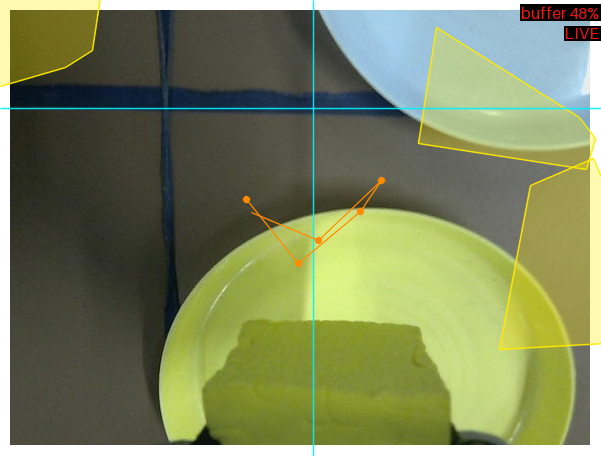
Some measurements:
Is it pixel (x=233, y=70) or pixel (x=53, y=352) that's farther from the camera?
pixel (x=53, y=352)

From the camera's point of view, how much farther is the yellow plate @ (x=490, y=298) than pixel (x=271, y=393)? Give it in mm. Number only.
100

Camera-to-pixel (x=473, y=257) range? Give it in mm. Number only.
213

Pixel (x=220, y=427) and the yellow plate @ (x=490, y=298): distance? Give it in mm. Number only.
148

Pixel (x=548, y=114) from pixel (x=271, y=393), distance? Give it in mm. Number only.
164

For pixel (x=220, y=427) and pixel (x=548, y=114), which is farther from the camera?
pixel (x=548, y=114)

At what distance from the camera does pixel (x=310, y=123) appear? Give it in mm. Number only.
209

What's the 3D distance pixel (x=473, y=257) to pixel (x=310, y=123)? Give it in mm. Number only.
94

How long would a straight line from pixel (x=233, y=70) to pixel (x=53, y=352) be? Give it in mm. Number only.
167

